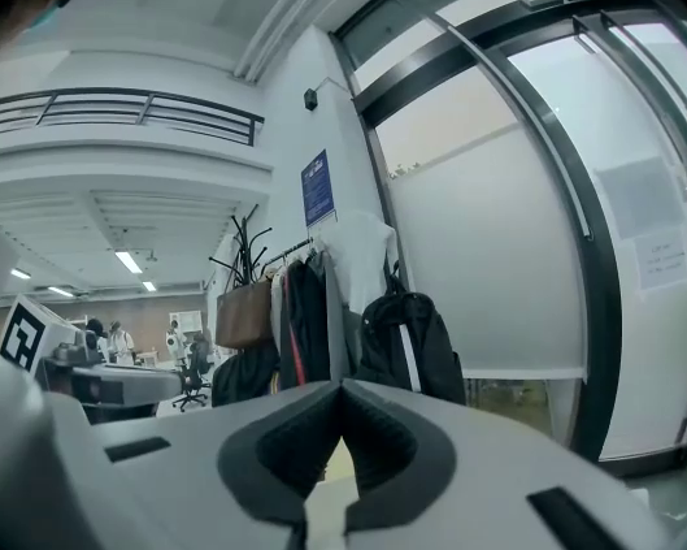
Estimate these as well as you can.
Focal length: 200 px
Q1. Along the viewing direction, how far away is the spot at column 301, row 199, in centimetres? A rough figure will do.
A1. 135 centimetres

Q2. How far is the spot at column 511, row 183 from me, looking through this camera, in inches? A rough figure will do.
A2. 29 inches

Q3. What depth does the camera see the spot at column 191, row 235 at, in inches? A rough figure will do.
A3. 104 inches

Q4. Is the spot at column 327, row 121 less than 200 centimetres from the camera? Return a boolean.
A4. true

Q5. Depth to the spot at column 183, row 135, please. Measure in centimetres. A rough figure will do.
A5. 120 centimetres

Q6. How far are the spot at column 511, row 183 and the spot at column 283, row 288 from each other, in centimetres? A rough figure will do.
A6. 118 centimetres

